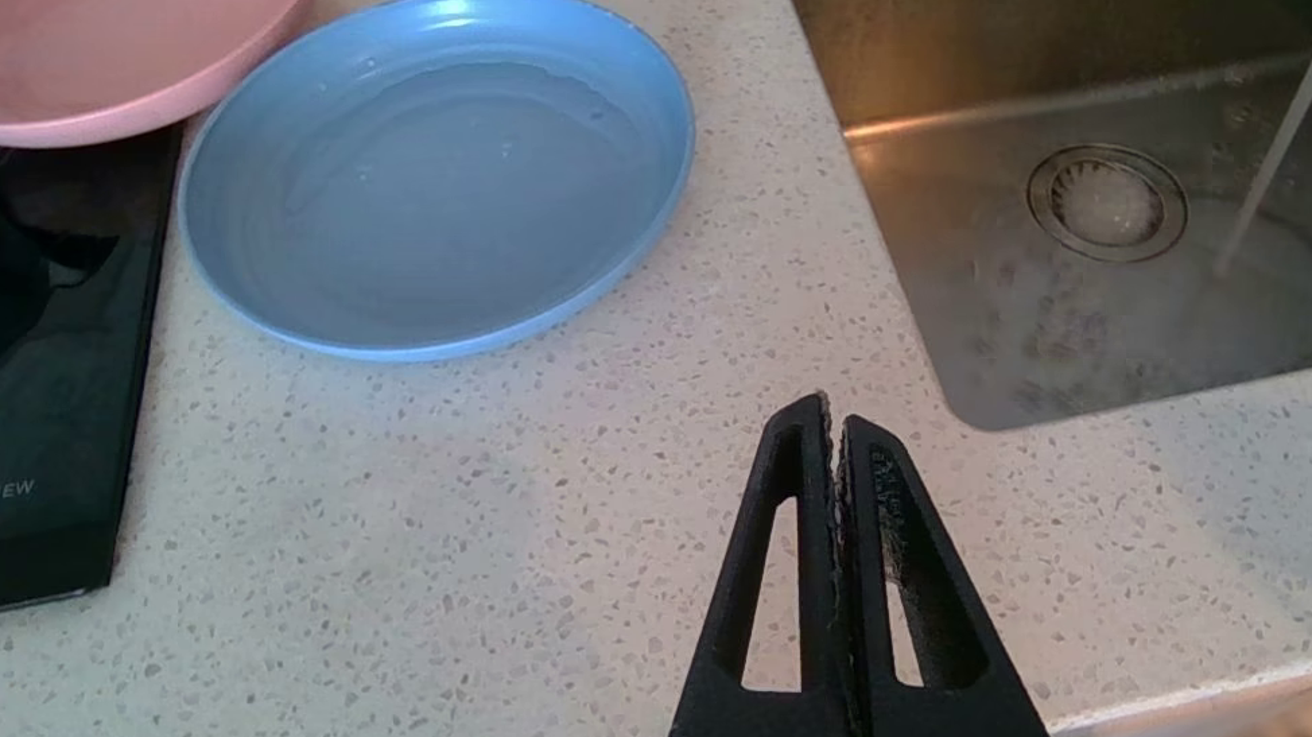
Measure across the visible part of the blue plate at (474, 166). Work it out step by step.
True size ≈ 20.4 cm
Endpoints: (184, 244), (693, 108)
Size in the image = √((693 - 184)² + (244 - 108)²) = 527 px
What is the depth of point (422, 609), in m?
0.293
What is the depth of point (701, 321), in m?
0.340
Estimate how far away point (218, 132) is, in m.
0.365
